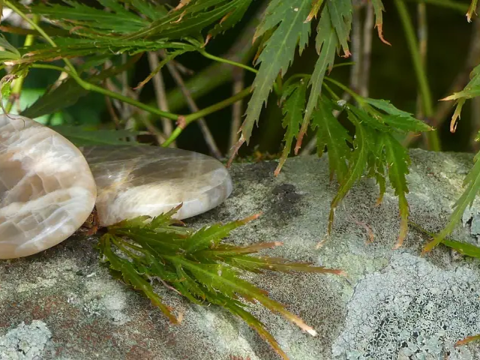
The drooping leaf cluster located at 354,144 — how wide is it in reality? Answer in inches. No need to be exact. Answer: 2 in
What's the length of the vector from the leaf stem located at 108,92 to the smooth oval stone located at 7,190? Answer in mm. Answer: 52 mm
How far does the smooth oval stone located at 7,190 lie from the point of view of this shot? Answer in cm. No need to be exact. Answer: 30 cm
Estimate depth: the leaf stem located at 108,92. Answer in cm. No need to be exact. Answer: 32 cm
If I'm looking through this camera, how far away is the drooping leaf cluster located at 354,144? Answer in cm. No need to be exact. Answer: 30 cm
